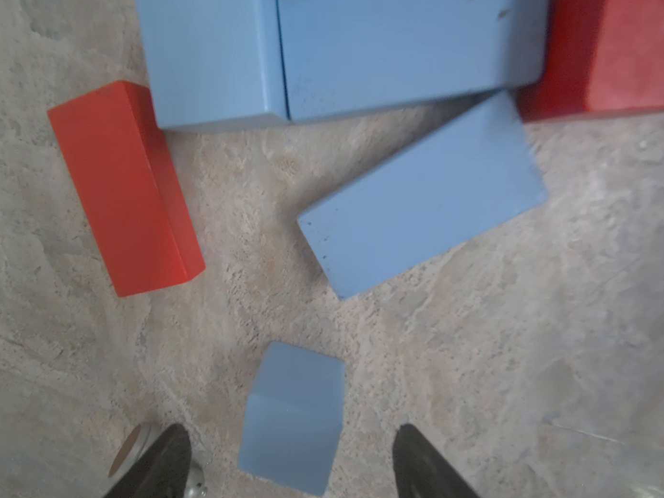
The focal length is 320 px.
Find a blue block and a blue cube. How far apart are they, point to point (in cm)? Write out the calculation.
Blue block: at (464, 179), depth ≈ 8.3 cm
Blue cube: at (294, 409), depth ≈ 9.4 cm
Difference across the image ≈ 7.5 cm
Depth difference = 9.4 - 8.3 = 1.1 cm
Total distance = √(difference across the image² + depth difference²) = √(7.5² + 1.1²) = 7.6 cm
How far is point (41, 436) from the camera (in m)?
0.160
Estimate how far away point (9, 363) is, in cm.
15.0
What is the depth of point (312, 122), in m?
0.093
